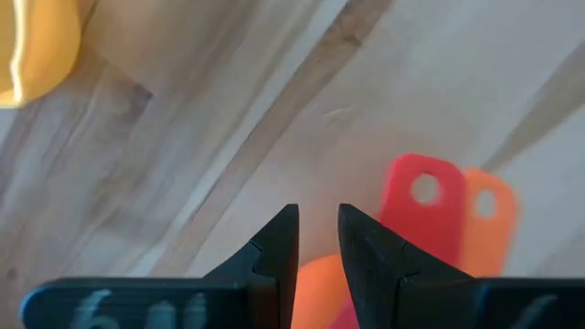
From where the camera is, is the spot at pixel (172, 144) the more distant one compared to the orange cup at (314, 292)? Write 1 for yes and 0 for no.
0
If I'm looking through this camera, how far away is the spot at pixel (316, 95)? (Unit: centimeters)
It's 13.4cm away.
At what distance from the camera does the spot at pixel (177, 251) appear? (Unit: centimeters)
It's roughly 15.7cm from the lens.
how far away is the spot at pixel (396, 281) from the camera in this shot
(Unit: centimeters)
Roughly 6.0cm.
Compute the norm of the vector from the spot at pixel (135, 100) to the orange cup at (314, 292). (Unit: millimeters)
Approximately 134mm.
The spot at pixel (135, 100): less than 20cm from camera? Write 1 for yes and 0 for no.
1
